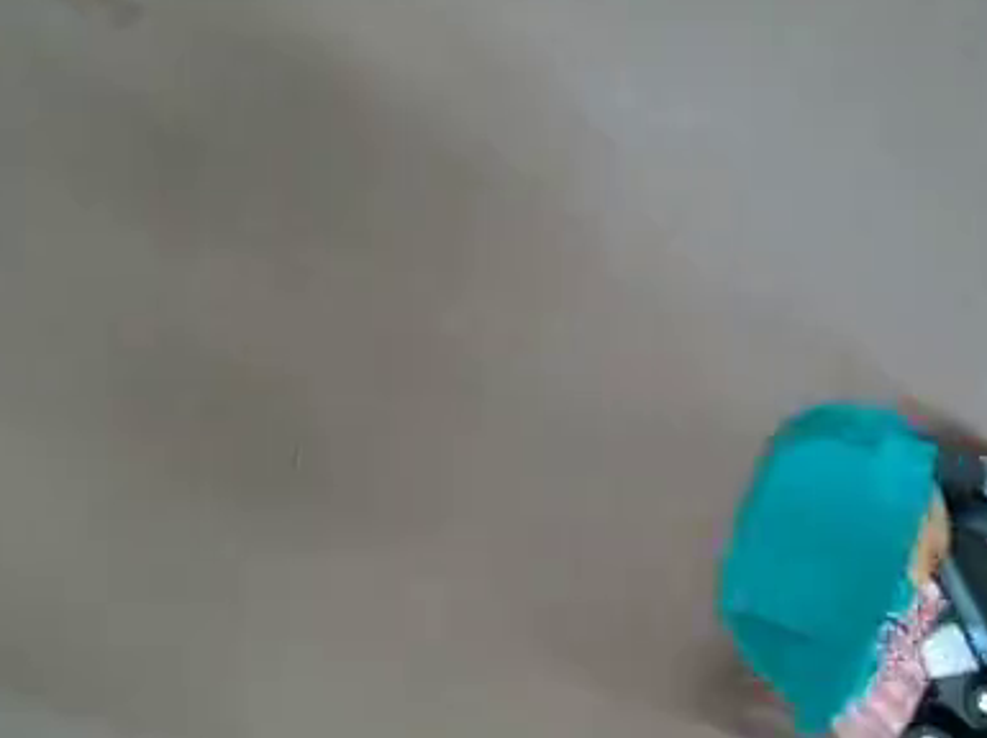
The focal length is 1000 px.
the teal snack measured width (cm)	5
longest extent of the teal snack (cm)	7
